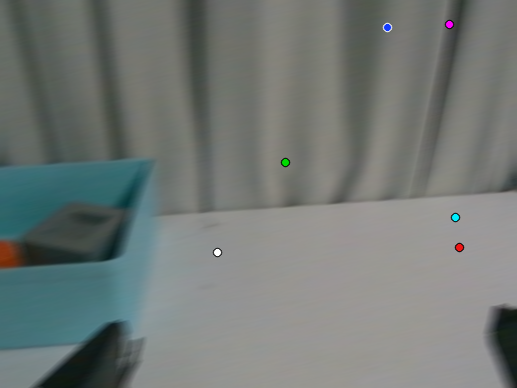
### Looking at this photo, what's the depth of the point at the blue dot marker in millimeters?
569 millimetres

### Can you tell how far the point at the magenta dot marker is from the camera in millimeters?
591 millimetres

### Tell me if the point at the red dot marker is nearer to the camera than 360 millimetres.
No

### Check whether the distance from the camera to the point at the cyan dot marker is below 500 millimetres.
No

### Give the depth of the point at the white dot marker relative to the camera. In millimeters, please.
585 millimetres

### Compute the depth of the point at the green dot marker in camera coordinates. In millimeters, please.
656 millimetres

